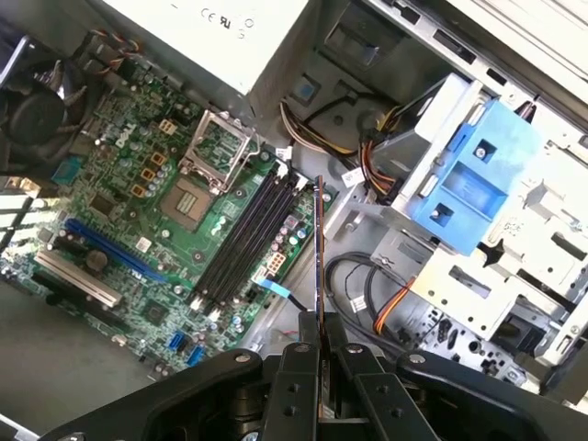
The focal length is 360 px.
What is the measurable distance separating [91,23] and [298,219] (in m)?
0.23

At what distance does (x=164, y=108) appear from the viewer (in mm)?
348

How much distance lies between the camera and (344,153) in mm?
351

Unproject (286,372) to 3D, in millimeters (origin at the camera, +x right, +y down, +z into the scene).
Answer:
(-2, 40, 99)

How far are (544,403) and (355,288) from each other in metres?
0.30

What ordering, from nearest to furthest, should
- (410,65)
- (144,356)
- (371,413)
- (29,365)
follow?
(371,413)
(410,65)
(29,365)
(144,356)

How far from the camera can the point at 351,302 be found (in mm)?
371

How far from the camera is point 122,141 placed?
34.9 cm

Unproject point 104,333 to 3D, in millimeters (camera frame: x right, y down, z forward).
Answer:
(-192, 109, 364)

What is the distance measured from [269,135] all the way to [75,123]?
168 millimetres

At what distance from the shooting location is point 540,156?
0.22 m

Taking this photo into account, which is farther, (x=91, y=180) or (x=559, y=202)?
(x=91, y=180)

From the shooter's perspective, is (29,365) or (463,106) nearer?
(463,106)

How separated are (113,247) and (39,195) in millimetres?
80

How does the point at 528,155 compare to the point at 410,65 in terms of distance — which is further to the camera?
the point at 410,65

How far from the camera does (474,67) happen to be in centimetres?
20.4

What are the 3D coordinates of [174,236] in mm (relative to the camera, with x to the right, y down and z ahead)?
(-119, 12, 358)

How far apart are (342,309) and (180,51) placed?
279 mm

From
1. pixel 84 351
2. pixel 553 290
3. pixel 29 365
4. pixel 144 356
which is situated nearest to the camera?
pixel 553 290

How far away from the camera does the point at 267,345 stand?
34.1cm

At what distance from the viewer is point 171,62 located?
0.895ft

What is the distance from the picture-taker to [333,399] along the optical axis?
119mm
